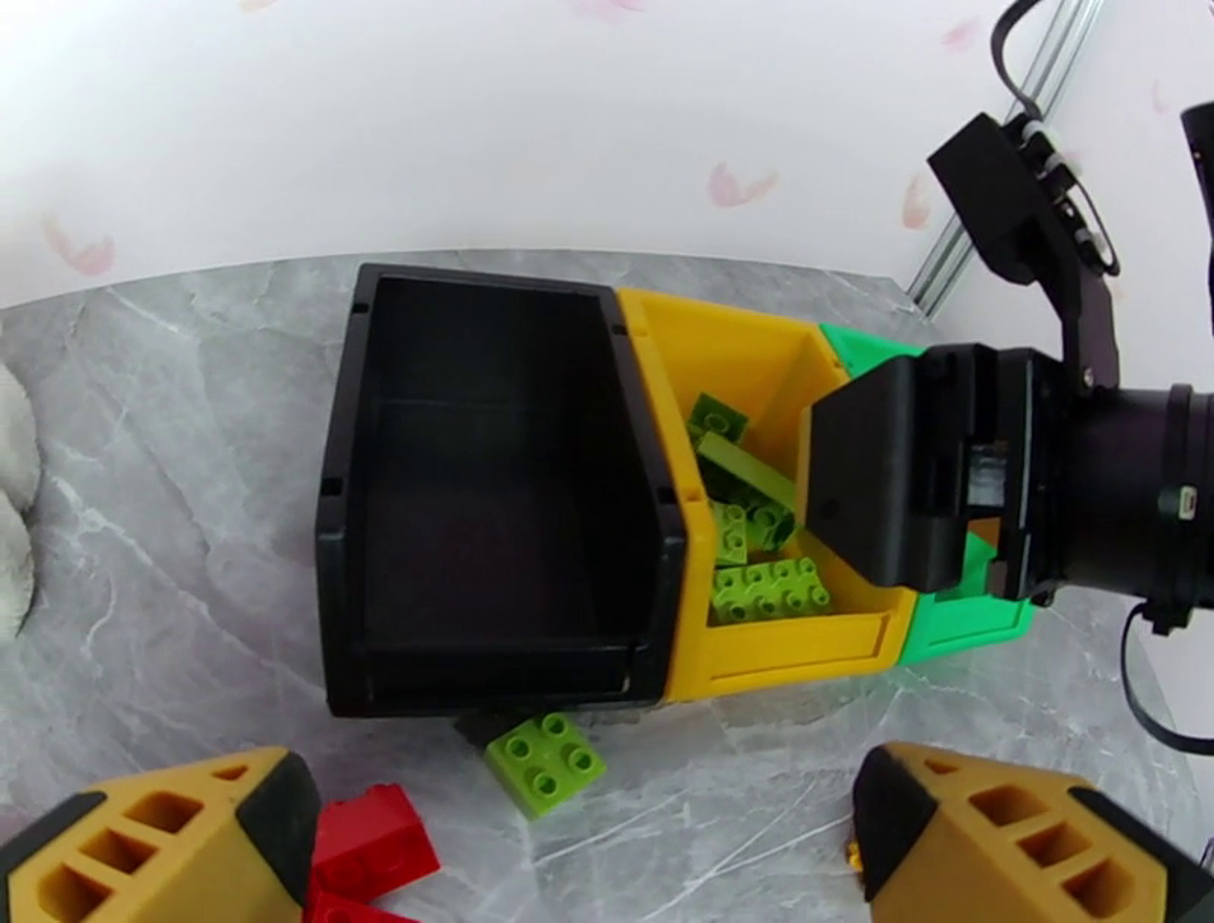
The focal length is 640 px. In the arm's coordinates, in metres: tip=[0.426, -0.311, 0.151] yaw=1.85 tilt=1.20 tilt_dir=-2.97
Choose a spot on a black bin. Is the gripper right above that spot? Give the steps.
Black bin: at (342, 503)
Going straight down, the gripper lands at: (486, 863)
Offset right in the image ≈ -0.062 m
Offset up in the image ≈ 0.092 m
Image right, in the arm's axes = (cos(yaw), sin(yaw)) = (cos(1.85), sin(1.85)) = (-0.276, 0.961)
Image up, in the arm's axes = (-sin(yaw), cos(yaw)) = (-0.961, -0.276)
Move = offset right · image right + offset up · image up = -0.062 · (-0.276, 0.961) + 0.092 · (-0.961, -0.276) = (-0.071, -0.085) m
New position = tip + move = (0.426, -0.311) + (-0.071, -0.085) = (0.355, -0.396) m
Length of the move = √((-0.071)² + (-0.085)²) = 0.111 m
Lined up (within 0.02 m)? 0.111 ≥ 0.02, so no
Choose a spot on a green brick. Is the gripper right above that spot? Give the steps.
Green brick: at (544, 759)
Going straight down, the gripper lands at: (486, 863)
Offset right in the image ≈ 0.016 m
Offset up in the image ≈ 0.038 m
Image right, in the arm's axes = (cos(yaw), sin(yaw)) = (cos(1.85), sin(1.85)) = (-0.276, 0.961)
Image up, in the arm's axes = (-sin(yaw), cos(yaw)) = (-0.961, -0.276)
Move = offset right · image right + offset up · image up = 0.016 · (-0.276, 0.961) + 0.038 · (-0.961, -0.276) = (-0.041, 0.005) m
New position = tip + move = (0.426, -0.311) + (-0.041, 0.005) = (0.385, -0.306) m
Length of the move = √((-0.041)² + 0.005²) = 0.041 m
Lined up (within 0.02 m)? 0.041 ≥ 0.02, so no
